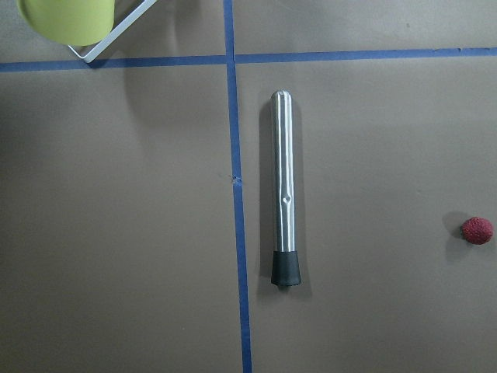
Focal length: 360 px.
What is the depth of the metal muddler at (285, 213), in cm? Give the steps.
True size ≈ 20.5 cm
Endpoints: (285, 91), (285, 285)
Apparent size = 285 − 91 = 194 px
Depth = focal length × true size / apparent size = 360 × 20.5 / 194 = 38.0 cm
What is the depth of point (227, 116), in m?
0.398
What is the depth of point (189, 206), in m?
0.394
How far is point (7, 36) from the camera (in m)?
0.383
